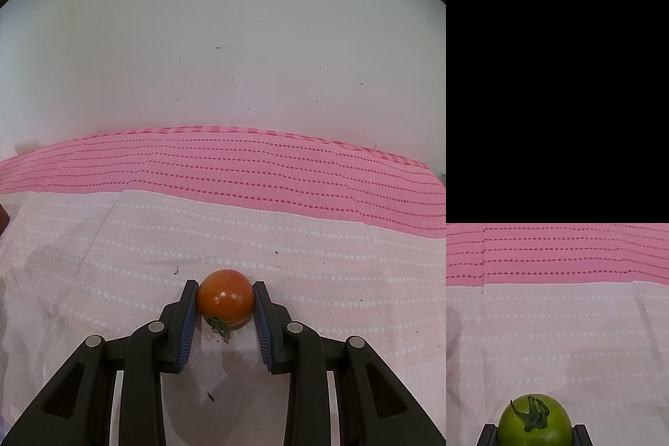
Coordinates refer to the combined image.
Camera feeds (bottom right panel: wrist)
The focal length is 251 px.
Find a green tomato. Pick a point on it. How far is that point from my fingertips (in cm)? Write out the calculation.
Where the fingertips would meet: pixel (534, 432), depth: about 13.1 cm
Green tomato: pixel (535, 432), depth: about 10.7 cm
Forward = object depth - fingertip depth = 10.7 - 13.1 = -2.4 cm
Right of the fingertips: about 0.0 cm
Down from the fingertips: about -0.6 cm
Distance = sqrt(forward^2 + right^2 + down^2) = sqrt((-2.4)^2 + 0.0^2 + (-0.6)^2) = 2.5 cm
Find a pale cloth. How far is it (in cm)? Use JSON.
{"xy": [578, 343], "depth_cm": 19.8}
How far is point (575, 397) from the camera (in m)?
0.177
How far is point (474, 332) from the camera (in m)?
0.199
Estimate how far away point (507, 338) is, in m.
0.198
